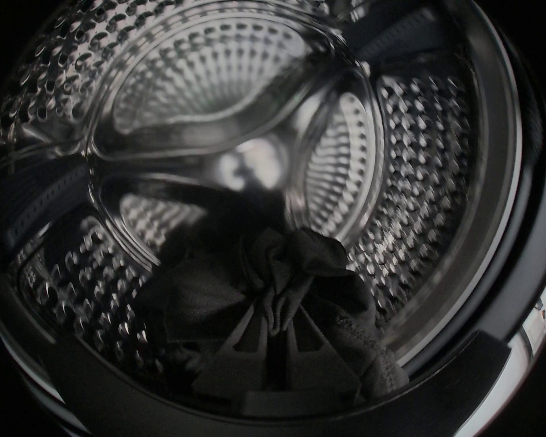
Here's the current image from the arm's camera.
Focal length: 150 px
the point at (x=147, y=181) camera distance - 0.151 m.
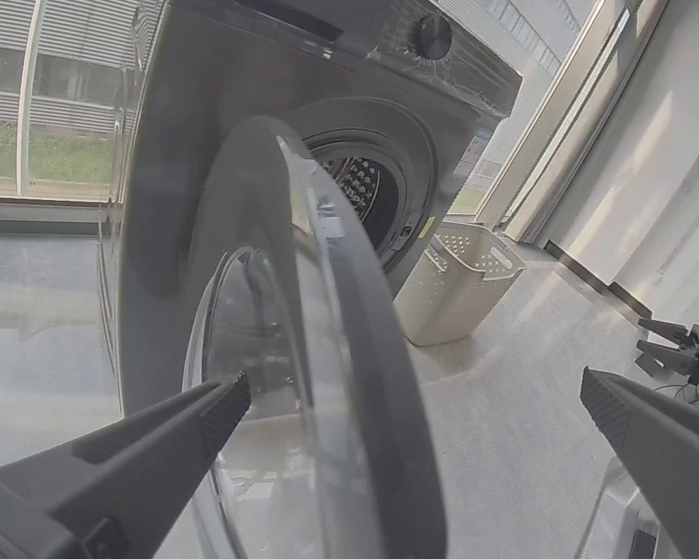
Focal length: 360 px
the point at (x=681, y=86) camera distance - 1.534 m.
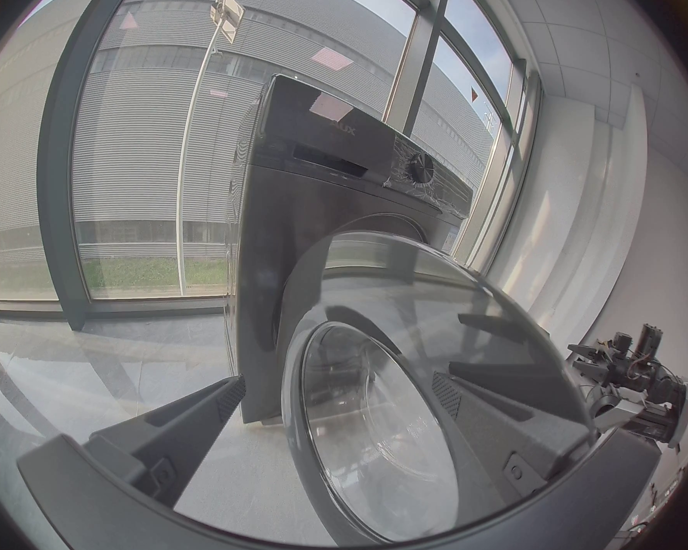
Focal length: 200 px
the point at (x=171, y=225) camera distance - 0.638 m.
